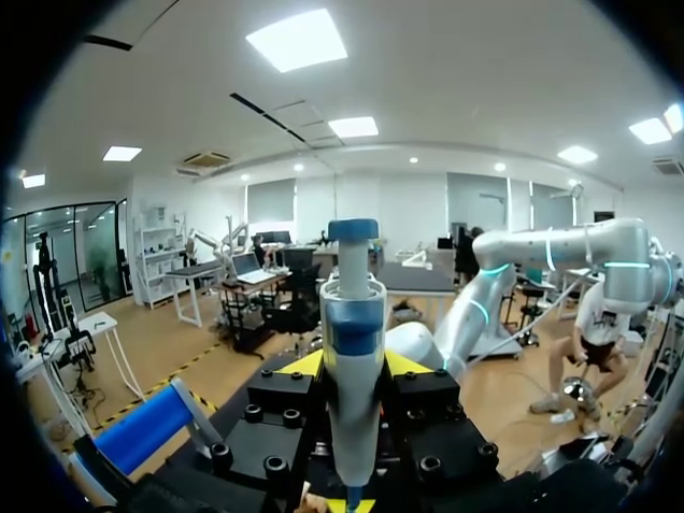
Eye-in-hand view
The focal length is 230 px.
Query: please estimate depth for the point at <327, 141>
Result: About 338 cm.
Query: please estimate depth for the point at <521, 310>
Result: About 200 cm.
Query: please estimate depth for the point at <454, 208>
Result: About 474 cm.
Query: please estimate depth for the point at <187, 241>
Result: About 237 cm.
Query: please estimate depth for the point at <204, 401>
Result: About 129 cm.
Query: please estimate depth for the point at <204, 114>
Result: About 186 cm.
